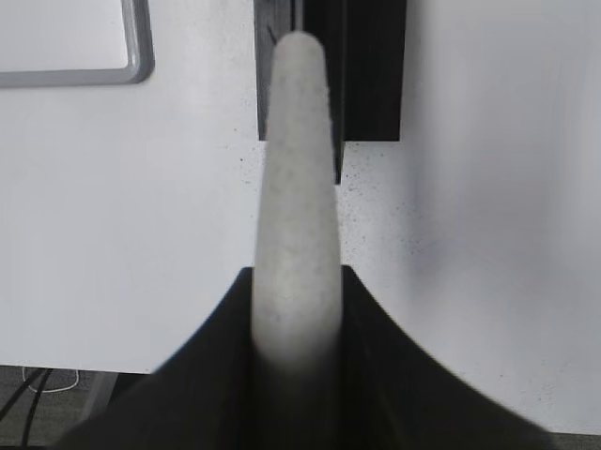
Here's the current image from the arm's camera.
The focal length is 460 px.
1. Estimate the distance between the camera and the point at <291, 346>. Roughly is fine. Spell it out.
Three inches.
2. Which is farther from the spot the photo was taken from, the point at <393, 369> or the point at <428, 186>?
The point at <428, 186>.
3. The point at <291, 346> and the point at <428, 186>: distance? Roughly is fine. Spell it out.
Eight inches.
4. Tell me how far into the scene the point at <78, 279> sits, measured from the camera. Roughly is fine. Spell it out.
Twelve inches.
